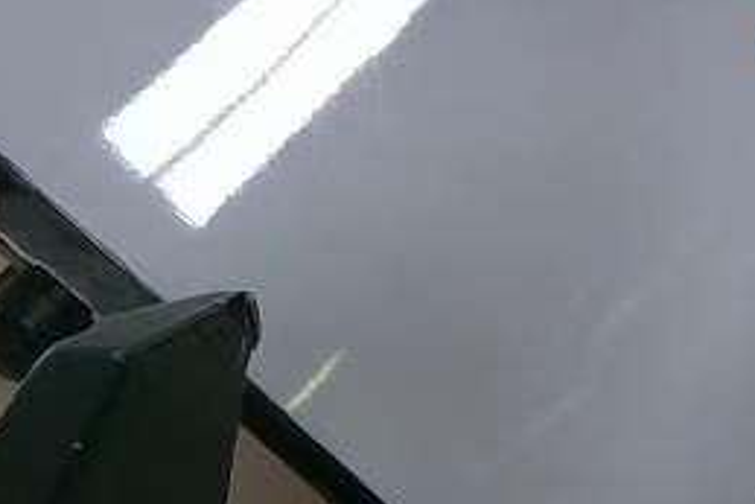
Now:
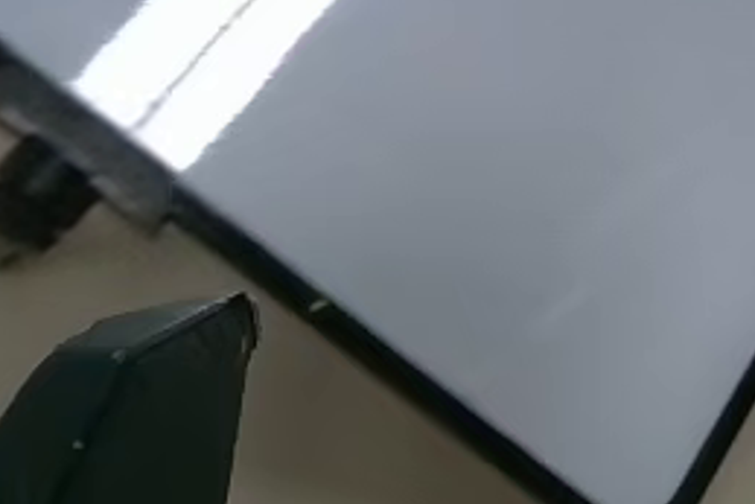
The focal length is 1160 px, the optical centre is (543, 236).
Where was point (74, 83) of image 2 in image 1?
[79, 211]
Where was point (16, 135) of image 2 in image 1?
[19, 262]
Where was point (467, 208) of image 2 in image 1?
[469, 360]
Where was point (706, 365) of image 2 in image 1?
out of view
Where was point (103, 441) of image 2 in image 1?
on the gripper
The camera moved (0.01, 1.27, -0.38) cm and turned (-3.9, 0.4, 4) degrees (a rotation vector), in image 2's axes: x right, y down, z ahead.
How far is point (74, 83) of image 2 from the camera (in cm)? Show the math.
In image 1: (79, 211)
Lens distortion: small
With the camera's turn undone = (79, 211) rotated by (3.9, -0.4, -4) degrees = (65, 165)
Parallax in y = 165 - 83 = 82 px
Pixels from centre = 165 - 236 = -71 px
Depth = (focal length * move down - pixels from centre * move ahead) / parallax = (1160 * 1.27 - (-71) * (-0.38)) / 82 = (1473.2 - 26.98) / 82 = 1446.22 / 82 = 17.6 cm
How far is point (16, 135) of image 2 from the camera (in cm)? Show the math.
In image 1: (19, 262)
Lens distortion: small
With the camera's turn undone = (19, 262) rotated by (3.9, -0.4, -4) degrees = (10, 220)
Parallax in y = 220 - 135 = 85 px
Pixels from centre = 220 - 236 = -16 px
Depth = (focal length * move down - pixels from centre * move ahead) / parallax = (1160 * 1.27 - (-16) * (-0.38)) / 85 = (1473.2 - 6.08) / 85 = 1467.12 / 85 = 17.3 cm
